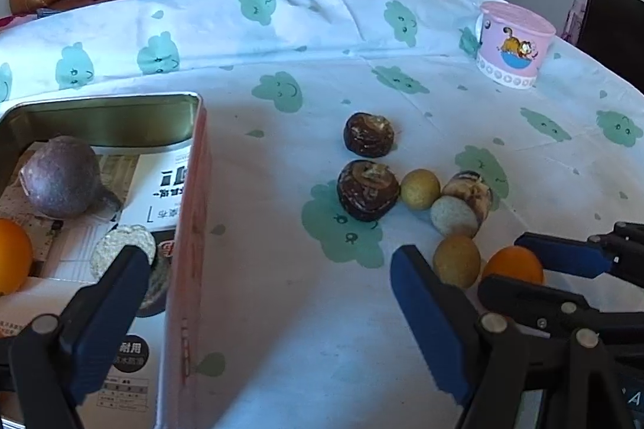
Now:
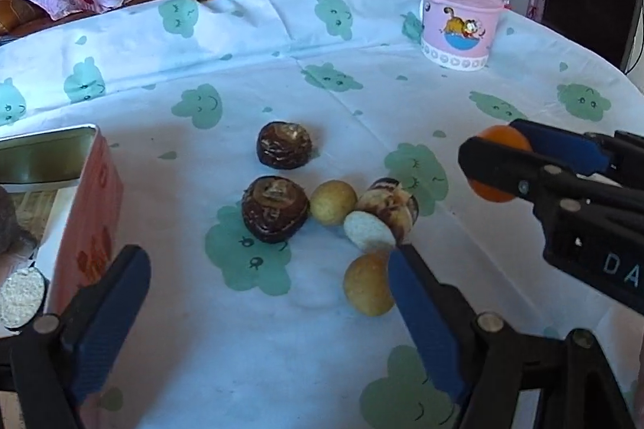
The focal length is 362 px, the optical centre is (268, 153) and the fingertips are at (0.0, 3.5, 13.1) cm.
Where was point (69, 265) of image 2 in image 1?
[188, 223]
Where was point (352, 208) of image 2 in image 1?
[439, 194]
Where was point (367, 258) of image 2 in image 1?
[455, 238]
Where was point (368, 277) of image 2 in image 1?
[459, 253]
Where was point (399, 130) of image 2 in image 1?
[465, 134]
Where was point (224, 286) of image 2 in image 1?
[324, 257]
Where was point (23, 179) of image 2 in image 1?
[100, 141]
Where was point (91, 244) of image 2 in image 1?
[199, 207]
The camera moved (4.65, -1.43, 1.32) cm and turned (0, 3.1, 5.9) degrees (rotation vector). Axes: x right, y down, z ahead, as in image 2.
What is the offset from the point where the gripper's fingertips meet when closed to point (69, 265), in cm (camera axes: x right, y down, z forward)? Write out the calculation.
In image 1: (188, 223)
Lens distortion: too large to triangulate
Estimated depth ≈ 13.1 cm
Right of the camera ≈ -8.4 cm
Down from the camera ≈ 4.7 cm
From the fingertips = (right, down, depth) - fingertips = (-8.4, 4.7, 13.1) - (0.0, 3.5, 13.1) = (-8.4, 1.2, 0.0) cm
If I closed now, would that point be between the fingertips? no
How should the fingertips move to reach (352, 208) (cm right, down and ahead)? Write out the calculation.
In image 1: (439, 194)
Lens distortion: too large to triangulate
Estimated depth ≈ 17.8 cm
Right of the camera ≈ 4.3 cm
Down from the camera ≈ 2.8 cm
From the fingertips = (right, down, depth) - fingertips = (4.3, 2.8, 17.8) - (0.0, 3.5, 13.1) = (4.3, -0.7, 4.7) cm
If I closed now, would that point be between the fingertips? no
